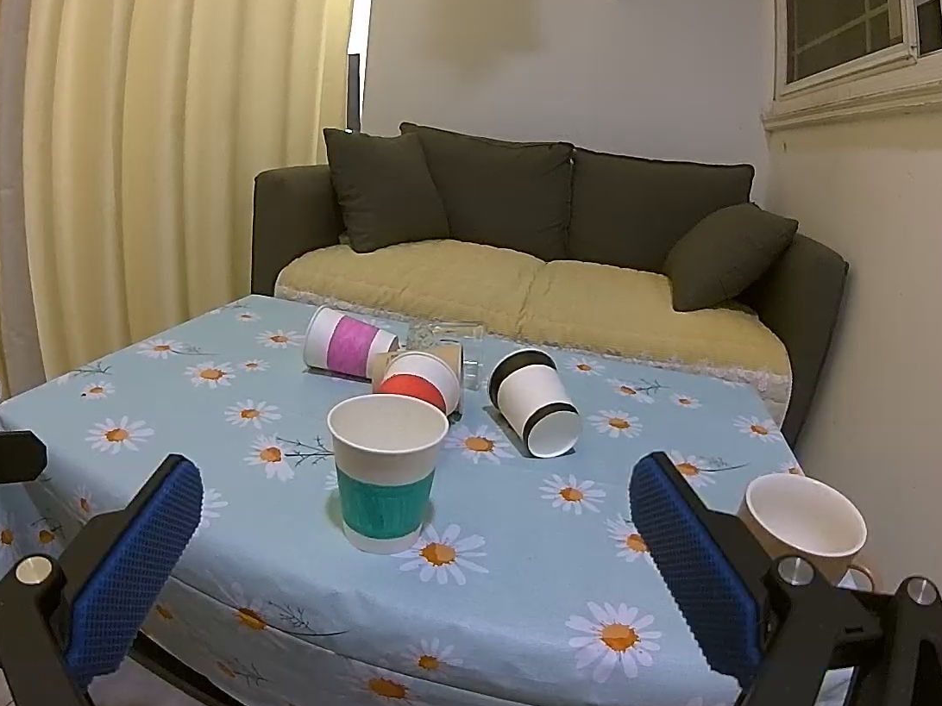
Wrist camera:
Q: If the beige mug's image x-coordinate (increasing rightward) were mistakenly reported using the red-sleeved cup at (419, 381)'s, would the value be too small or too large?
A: Too small
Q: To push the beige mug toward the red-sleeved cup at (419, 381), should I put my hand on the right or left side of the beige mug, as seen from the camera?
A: Right
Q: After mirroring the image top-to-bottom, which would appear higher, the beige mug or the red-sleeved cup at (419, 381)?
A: The beige mug
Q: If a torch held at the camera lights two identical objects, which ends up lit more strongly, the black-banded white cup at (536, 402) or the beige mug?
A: The beige mug
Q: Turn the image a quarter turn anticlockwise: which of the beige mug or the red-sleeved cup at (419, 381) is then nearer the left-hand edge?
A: The red-sleeved cup
